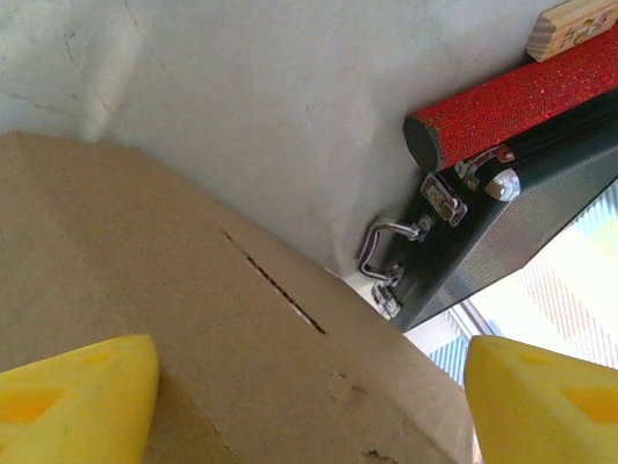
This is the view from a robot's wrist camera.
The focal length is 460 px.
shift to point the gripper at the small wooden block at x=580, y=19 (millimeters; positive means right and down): [161, -44]
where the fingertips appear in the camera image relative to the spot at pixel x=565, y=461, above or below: above
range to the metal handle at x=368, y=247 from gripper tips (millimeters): 330
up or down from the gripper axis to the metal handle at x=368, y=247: down
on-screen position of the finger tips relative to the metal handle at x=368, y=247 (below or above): below
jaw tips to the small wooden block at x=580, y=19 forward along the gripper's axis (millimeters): 215
